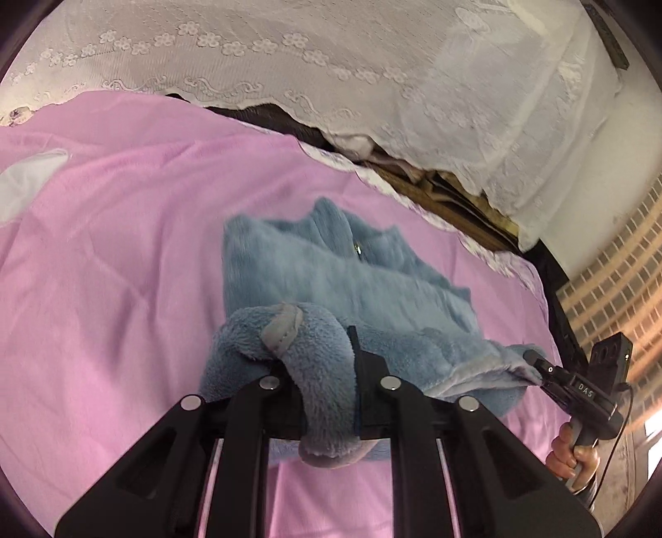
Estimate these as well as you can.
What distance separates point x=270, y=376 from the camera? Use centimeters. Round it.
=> ~8 cm
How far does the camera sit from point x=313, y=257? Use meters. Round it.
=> ~0.24 m
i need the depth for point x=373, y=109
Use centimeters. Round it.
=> ~46 cm
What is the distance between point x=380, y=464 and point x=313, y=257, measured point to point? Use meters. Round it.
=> ~0.20 m
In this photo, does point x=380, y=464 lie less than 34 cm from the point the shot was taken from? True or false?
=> true
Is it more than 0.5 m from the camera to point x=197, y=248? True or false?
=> false
